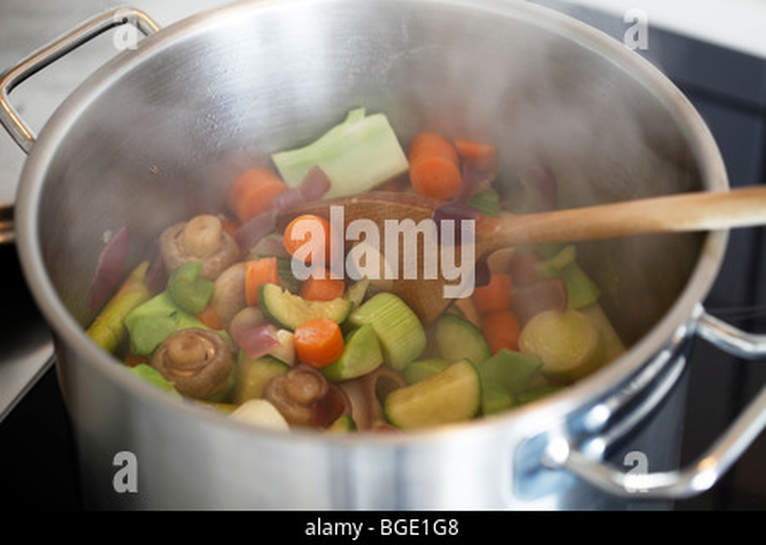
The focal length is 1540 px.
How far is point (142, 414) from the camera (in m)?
0.426
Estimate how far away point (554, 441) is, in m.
0.425
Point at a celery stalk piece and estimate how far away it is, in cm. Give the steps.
Pixel: (348, 155)
Edge pixels: (278, 169), (400, 145)
Size in the image = √((400 − 278)² + (169 − 145)²) = 124 px
True size ≈ 4.8 cm
Distance = focal length × true size ÷ size in the image = 1540 × 4.8 ÷ 124 = 59.6 cm
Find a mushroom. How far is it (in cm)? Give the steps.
Pixel: (307, 397)
Edge pixels: (268, 385), (349, 411)
Size in the image = √((349 − 268)² + (411 − 385)²) = 85 px
True size ≈ 2.9 cm
Distance = focal length × true size ÷ size in the image = 1540 × 2.9 ÷ 85 = 52.5 cm
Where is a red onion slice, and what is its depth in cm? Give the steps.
Pixel: (109, 268)
Edge pixels: (92, 310), (126, 227)
Size in the image = √((126 − 92)² + (310 − 227)²) = 90 px
True size ≈ 3.3 cm
Distance = focal length × true size ÷ size in the image = 1540 × 3.3 ÷ 90 = 56.5 cm
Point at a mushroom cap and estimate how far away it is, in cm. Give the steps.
Pixel: (194, 361)
Edge pixels: (159, 348), (228, 377)
Size in the image = √((228 − 159)² + (377 − 348)²) = 75 px
True size ≈ 2.6 cm
Distance = focal length × true size ÷ size in the image = 1540 × 2.6 ÷ 75 = 53.4 cm
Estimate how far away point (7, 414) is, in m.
0.551
